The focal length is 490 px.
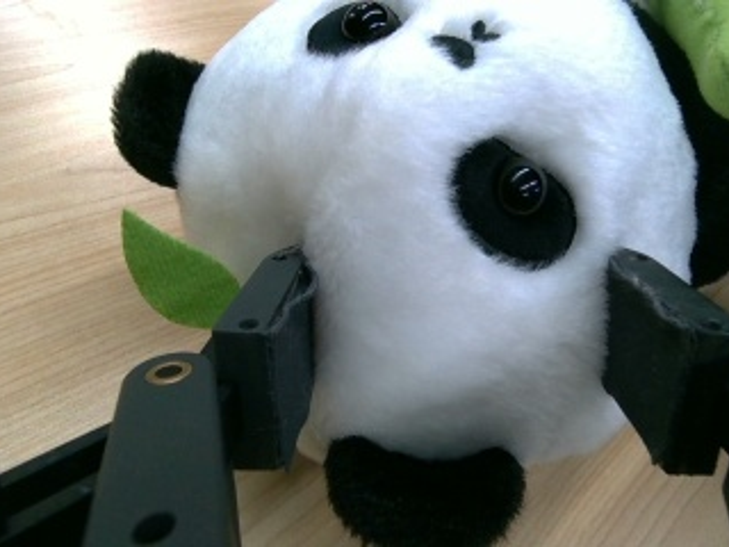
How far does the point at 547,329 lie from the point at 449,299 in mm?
21

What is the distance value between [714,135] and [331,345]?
0.10 metres

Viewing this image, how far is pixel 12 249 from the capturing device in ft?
0.52

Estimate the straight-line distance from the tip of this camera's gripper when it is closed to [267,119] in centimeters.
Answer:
5.9

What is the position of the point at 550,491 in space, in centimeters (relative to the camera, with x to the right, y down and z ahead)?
(5.7, 6.7, 14.8)

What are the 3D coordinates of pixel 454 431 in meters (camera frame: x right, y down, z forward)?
(0.019, 0.034, 0.103)

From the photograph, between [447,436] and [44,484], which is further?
[447,436]

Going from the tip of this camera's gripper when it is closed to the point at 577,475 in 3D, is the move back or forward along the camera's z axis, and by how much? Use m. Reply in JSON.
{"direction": "forward", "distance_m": 0.041}

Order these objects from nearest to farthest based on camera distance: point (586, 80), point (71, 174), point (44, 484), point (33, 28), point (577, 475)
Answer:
point (44, 484) → point (586, 80) → point (577, 475) → point (71, 174) → point (33, 28)

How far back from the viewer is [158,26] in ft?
0.78

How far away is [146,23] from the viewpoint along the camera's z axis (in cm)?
23.8

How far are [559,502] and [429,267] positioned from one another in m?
0.10

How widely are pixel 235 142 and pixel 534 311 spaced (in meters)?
0.08

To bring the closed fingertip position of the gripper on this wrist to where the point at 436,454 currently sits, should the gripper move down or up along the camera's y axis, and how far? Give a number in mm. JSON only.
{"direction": "down", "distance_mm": 33}

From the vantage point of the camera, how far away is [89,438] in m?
0.07

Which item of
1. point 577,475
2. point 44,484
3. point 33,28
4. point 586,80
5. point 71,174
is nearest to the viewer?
point 44,484

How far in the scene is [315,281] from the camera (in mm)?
93

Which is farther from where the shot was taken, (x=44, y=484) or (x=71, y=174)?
(x=71, y=174)

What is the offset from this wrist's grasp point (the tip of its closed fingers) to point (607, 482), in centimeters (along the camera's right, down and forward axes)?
(5.9, 6.1, 4.1)

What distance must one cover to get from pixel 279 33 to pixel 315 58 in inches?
0.58

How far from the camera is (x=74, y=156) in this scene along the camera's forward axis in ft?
0.61

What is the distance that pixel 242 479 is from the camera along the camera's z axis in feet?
0.44

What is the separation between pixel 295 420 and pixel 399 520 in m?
0.03

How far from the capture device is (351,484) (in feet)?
0.32

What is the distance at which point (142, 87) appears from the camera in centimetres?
12.6

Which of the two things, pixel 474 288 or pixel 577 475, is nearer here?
pixel 474 288

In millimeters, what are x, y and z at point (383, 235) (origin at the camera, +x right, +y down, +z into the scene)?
(4, -8, 99)
